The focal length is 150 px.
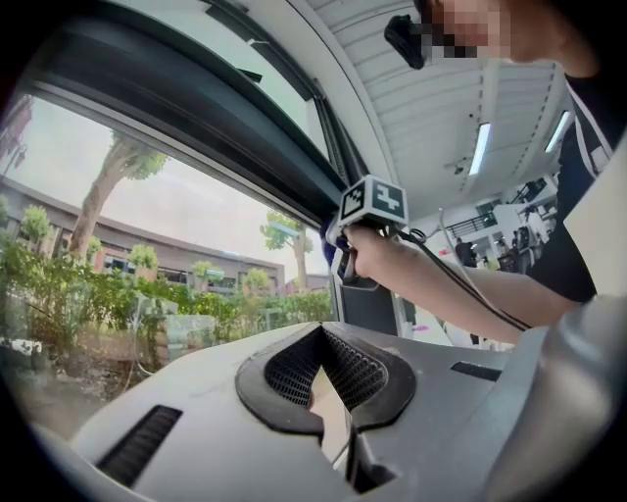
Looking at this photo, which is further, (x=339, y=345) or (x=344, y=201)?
(x=344, y=201)

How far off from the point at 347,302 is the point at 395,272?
8.03 inches

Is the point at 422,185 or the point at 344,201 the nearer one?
the point at 344,201

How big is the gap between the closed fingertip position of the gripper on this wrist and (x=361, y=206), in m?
0.137

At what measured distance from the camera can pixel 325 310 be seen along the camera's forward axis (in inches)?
13.28

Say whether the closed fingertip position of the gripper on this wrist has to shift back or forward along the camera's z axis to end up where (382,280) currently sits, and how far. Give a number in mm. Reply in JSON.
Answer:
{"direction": "forward", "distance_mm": 80}

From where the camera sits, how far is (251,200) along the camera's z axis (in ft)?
0.796

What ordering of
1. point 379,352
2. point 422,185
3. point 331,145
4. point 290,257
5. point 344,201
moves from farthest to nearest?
point 422,185 > point 331,145 > point 290,257 > point 344,201 > point 379,352

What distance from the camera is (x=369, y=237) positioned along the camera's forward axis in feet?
0.649

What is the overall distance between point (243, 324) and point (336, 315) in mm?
228

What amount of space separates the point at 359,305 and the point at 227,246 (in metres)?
0.300

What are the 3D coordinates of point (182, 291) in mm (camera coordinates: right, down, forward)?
(-159, 51, 135)

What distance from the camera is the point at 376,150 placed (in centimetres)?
184.0

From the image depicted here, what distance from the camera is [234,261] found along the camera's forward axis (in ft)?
0.657

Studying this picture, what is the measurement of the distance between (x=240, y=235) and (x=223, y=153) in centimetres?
12.5

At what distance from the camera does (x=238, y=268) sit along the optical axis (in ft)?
0.667

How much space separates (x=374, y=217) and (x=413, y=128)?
265.9cm

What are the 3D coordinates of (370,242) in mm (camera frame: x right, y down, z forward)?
(72, -7, 195)

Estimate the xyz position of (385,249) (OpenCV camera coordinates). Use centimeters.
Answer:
(8.7, 0.2, 18.1)

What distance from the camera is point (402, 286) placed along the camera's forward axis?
0.172 meters

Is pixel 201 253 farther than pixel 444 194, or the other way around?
pixel 444 194

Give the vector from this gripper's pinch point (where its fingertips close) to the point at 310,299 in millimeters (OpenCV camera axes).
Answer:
(-25, 58, 199)

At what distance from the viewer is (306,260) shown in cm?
33.3

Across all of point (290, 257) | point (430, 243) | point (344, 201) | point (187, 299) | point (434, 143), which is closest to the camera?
point (187, 299)

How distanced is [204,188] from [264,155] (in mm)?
100

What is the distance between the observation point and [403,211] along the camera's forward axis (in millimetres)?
180

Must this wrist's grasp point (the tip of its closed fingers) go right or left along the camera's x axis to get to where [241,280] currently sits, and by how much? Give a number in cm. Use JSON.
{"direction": "left", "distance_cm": 12.1}
